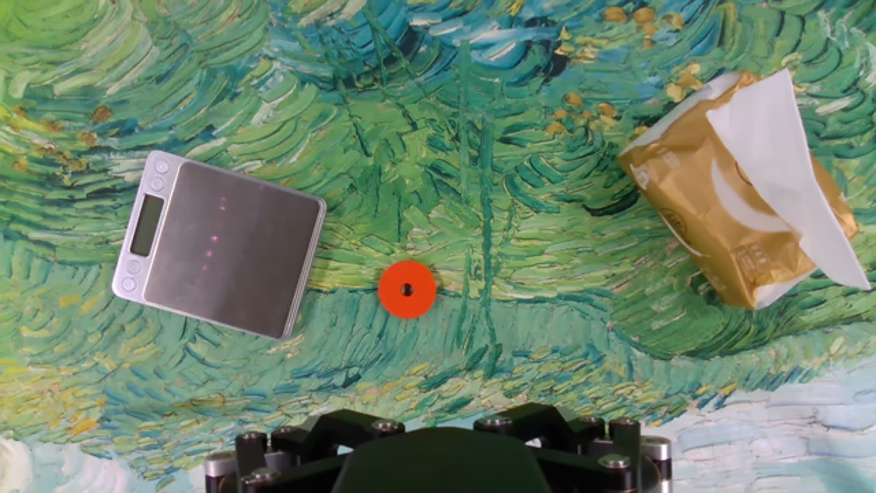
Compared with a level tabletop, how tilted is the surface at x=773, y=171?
Approx. 81 deg.

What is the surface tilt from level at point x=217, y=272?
Approx. 1 deg.

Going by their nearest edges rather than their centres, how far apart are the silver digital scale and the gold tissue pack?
Approx. 7.9 inches.

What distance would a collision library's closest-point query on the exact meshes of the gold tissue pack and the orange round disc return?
Approx. 5.8 inches.

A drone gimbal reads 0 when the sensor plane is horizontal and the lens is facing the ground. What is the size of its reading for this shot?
Approx. 1 deg.

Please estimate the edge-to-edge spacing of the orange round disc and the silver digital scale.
Approx. 1.9 inches.

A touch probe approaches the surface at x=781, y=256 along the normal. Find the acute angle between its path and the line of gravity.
Approx. 28 deg.

